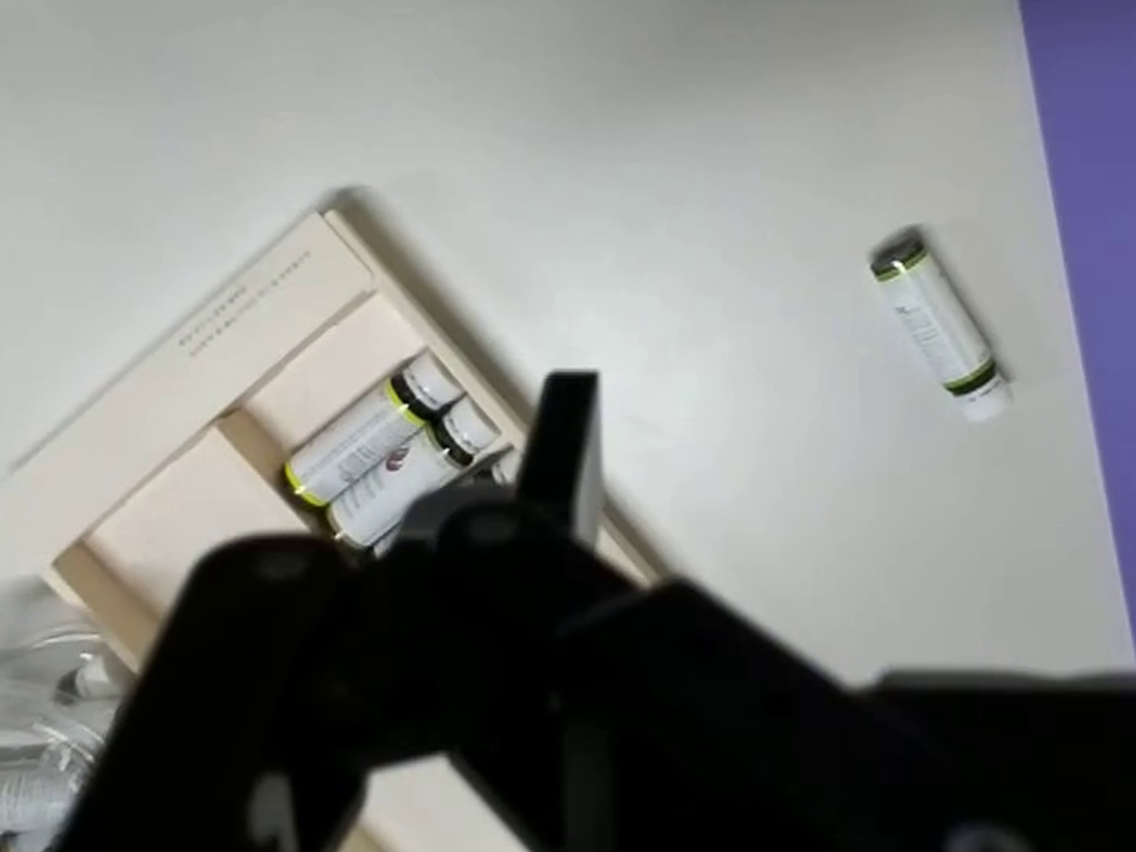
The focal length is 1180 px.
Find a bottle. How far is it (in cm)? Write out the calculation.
Location: (937, 324)
Edges: (887, 239), (995, 412)
Span in the image = √((995 − 887)² + (412 − 239)²) = 204 px
True span ≈ 8.8 cm
Depth = focal length × true span / span in the image = 1180 × 8.8 / 204 = 50.9 cm
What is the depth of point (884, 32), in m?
0.480
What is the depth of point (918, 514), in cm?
50.7
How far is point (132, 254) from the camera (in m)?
0.477
